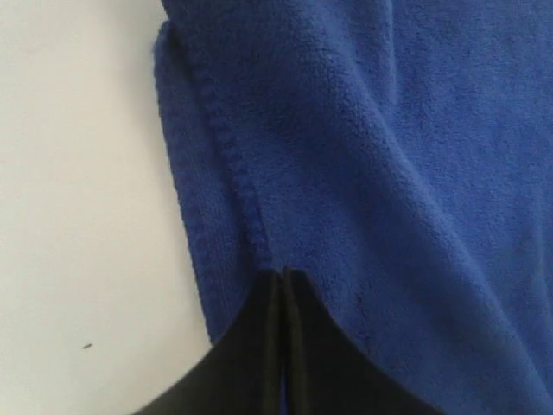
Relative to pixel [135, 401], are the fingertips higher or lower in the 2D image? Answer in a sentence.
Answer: In the 2D image, the fingertips appear higher than pixel [135, 401].
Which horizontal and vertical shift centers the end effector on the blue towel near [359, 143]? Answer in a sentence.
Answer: The alignment correction needed for the blue towel near [359, 143] in the end effector's frame is 0.023 m to the right and 0.041 m up.
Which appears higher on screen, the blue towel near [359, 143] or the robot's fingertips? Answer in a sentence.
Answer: In the photo, the blue towel near [359, 143] appears higher than the robot's fingertips.
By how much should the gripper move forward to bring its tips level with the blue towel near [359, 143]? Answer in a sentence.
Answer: The approach depth from the fingertips to the blue towel near [359, 143] is about 0.018 m.
